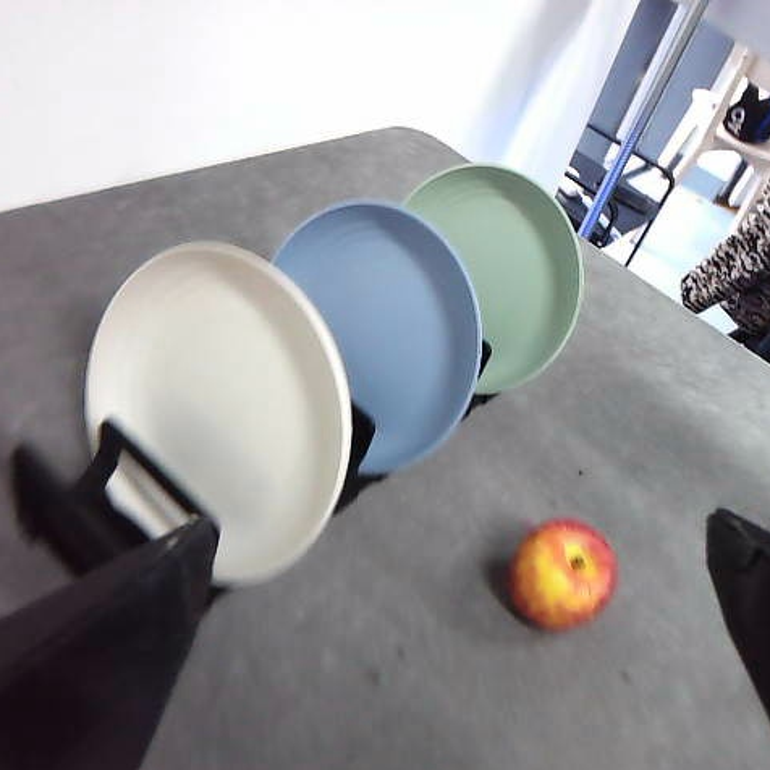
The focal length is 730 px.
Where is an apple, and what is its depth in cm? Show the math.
Location: (563, 573)
Edges: (525, 620), (596, 531)
Size in pixels = √((596 − 525)² + (620 − 531)²) = 114 px
Real size ≈ 8.0 cm
Distance = focal length × real size ÷ size in pixels = 730 × 8.0 ÷ 114 = 51.2 cm
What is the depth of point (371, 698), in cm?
46.1
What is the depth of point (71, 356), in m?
0.589
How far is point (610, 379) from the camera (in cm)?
79.2
